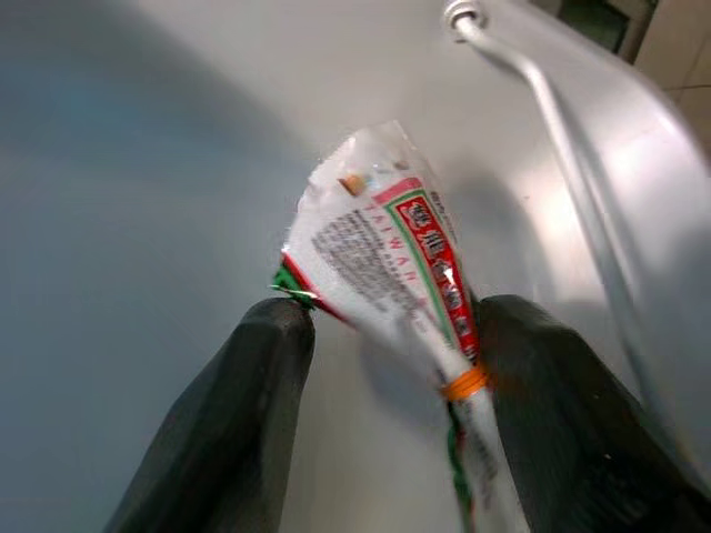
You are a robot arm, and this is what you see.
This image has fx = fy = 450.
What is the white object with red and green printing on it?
A printed plastic packet
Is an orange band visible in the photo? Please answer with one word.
Yes
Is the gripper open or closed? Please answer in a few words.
Partly open, fingers apart
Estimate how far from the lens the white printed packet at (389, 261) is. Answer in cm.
Roughly 9.3 centimetres
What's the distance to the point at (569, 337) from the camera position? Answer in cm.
Roughly 7.5 centimetres
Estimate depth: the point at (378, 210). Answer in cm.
Roughly 9.5 centimetres
